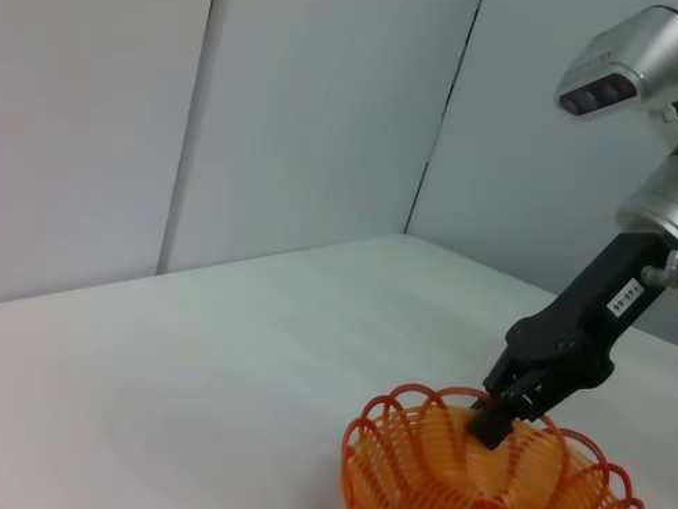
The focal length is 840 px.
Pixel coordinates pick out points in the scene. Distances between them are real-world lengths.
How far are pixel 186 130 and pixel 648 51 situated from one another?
12.46 inches

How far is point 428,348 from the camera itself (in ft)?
2.08

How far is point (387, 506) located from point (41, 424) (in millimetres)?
167

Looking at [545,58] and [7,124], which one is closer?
[7,124]

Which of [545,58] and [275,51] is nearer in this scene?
[275,51]

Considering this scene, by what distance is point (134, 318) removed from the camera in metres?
0.54

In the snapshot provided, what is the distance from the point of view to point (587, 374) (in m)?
0.39

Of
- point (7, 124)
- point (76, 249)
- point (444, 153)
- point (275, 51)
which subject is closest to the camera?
point (7, 124)

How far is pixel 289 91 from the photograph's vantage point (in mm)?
674

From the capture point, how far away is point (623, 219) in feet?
1.39

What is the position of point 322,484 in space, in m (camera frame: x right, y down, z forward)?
(-0.008, 0.115, 0.415)

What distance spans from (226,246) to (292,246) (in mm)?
100

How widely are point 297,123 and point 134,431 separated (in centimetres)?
35.3

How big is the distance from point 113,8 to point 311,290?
0.28 metres

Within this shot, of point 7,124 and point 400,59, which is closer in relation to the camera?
point 7,124

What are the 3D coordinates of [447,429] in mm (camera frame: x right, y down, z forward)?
(52, 84, 398)

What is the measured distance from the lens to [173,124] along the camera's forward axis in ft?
1.90

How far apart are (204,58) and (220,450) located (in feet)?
0.93

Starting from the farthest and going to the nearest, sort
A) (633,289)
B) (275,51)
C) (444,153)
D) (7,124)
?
1. (444,153)
2. (275,51)
3. (7,124)
4. (633,289)

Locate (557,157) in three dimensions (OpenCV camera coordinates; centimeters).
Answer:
(23.1, -10.2, 88.8)

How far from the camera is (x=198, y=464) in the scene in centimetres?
40.3

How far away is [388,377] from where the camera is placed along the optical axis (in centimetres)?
56.3

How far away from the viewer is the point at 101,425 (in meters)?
0.41
